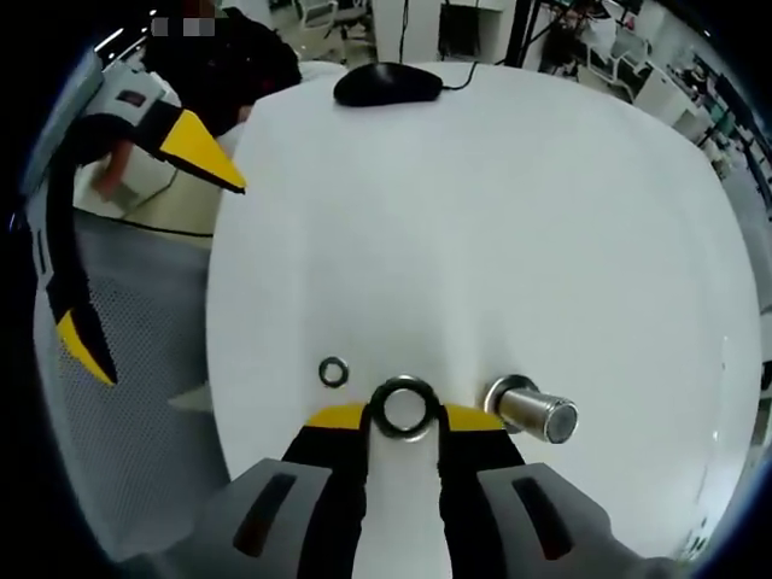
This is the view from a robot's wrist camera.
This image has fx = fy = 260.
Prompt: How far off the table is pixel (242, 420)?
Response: 0.0 cm.

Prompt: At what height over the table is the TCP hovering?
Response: 1.6 cm.

